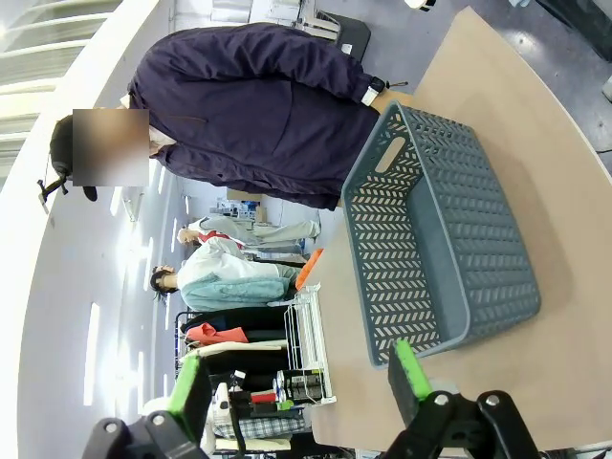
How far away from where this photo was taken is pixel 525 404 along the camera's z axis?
33.7 cm

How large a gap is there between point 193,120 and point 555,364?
2.768 feet

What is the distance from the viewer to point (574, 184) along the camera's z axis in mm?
300

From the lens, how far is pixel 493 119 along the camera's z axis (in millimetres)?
426

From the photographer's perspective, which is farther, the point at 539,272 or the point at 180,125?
the point at 180,125

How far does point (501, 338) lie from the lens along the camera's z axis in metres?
0.404

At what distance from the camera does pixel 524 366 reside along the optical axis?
355mm

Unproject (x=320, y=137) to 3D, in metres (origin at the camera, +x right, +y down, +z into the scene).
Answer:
(0.049, -0.251, 0.822)

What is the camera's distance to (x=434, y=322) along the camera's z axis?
52.5 cm

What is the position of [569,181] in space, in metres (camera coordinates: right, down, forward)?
(0.303, -0.067, 0.308)

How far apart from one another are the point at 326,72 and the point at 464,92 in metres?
0.325

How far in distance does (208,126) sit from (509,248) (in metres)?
0.696

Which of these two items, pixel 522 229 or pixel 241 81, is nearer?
pixel 522 229

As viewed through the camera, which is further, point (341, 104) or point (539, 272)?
point (341, 104)

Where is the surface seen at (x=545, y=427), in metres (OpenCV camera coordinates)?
(0.290, 0.222, 0.296)

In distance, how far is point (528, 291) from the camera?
0.332 meters

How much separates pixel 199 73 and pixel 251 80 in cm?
12.2

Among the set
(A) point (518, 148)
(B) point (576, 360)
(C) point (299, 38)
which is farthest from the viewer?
(C) point (299, 38)

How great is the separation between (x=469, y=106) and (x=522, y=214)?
0.664 ft

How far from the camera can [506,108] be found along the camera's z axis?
40.0cm

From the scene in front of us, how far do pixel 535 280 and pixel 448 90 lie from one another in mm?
358

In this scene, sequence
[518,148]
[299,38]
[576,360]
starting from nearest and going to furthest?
[576,360]
[518,148]
[299,38]

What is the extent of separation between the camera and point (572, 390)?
27.3cm
